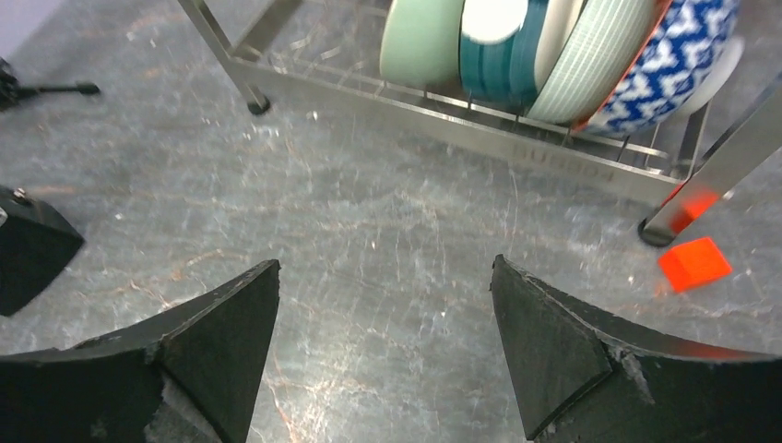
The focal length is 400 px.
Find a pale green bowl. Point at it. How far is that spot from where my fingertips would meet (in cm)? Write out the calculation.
Where the fingertips would meet: pixel (384, 267), depth ≈ 15.0 cm
Pale green bowl: pixel (419, 48), depth ≈ 26.4 cm
Forward = object depth − fingertip depth = 26.4 − 15.0 = 11.4 cm
Right of the fingertips ≈ 2.2 cm
Down from the fingertips ≈ -13.2 cm
Total distance = √(forward² + right² + down²) = √(11.4² + 2.2² + (-13.2)²) = 17.6 cm
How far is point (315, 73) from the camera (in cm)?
42.8
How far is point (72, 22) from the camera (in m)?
0.574
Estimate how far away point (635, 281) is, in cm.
27.6
